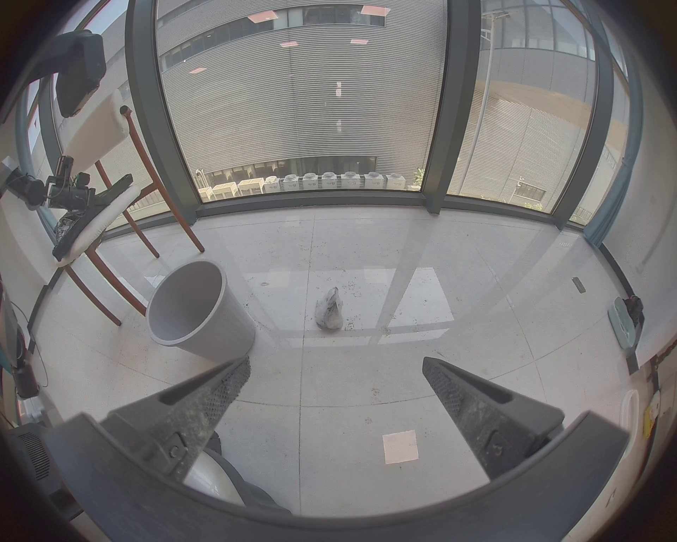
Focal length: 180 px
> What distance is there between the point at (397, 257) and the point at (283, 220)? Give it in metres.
0.607 metres.
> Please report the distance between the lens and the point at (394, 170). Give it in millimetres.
960 millimetres.
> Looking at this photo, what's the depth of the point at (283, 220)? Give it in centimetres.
93.1 centimetres.
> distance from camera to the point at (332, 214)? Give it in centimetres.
95.8 centimetres.
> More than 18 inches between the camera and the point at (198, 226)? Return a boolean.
True
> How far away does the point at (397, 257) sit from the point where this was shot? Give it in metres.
0.740 metres.
